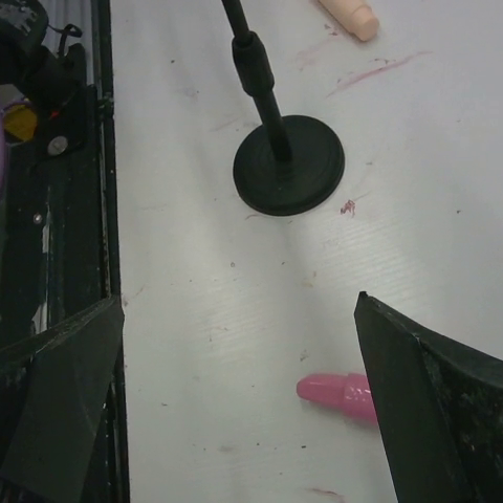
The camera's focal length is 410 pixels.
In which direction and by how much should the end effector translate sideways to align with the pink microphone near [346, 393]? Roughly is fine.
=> For the pink microphone near [346, 393]: 3 inches to the right.
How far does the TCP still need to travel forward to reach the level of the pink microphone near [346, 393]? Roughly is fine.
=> Approx. 1 inch.
